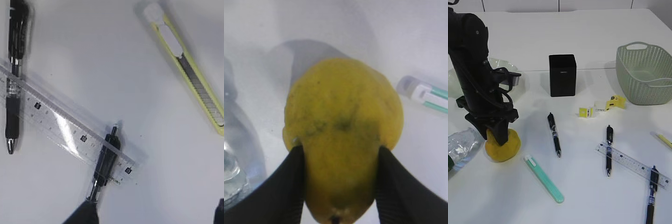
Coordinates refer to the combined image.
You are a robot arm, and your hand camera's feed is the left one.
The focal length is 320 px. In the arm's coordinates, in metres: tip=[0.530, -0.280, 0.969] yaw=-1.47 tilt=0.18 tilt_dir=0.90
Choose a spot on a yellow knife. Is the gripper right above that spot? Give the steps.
Yellow knife: pixel (190, 78)
Where the gripper would land: (174, 114)
Gap right in the picture ≈ 0.013 m
Gap up in the picture ≈ 0.032 m
Picture right, in the arm's axes = (cos(yaw), sin(yaw)) = (cos(-1.47), sin(-1.47)) = (0.101, -0.995)
Picture up, in the arm's axes = (-sin(yaw), cos(yaw)) = (0.995, 0.101)
Move = gap right × picture right + gap up × picture up = 0.013 × (0.101, -0.995) + 0.032 × (0.995, 0.101) = (0.033, -0.010) m
Target = tip + move = (0.530, -0.280) + (0.033, -0.010) = (0.563, -0.290) m
Length of the move = √(0.033² + (-0.010)²) = 0.034 m
Lined up (within 0.02 m)? 0.034 ≥ 0.02, so no
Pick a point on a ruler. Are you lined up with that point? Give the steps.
Ruler: pixel (58, 126)
Where the gripper would land: (174, 114)
Gap right in the picture ≈ -0.105 m
Gap up in the picture ≈ -0.013 m
Picture right, in the arm's axes = (cos(yaw), sin(yaw)) = (cos(-1.47), sin(-1.47)) = (0.101, -0.995)
Picture up, in the arm's axes = (-sin(yaw), cos(yaw)) = (0.995, 0.101)
Move = gap right × picture right + gap up × picture up = -0.105 × (0.101, -0.995) + (-0.013) × (0.995, 0.101) = (-0.024, 0.103) m
Target = tip + move = (0.530, -0.280) + (-0.024, 0.103) = (0.506, -0.177) m
Length of the move = √((-0.024)² + 0.103²) = 0.106 m
Lined up (within 0.02 m)? 0.106 ≥ 0.02, so no
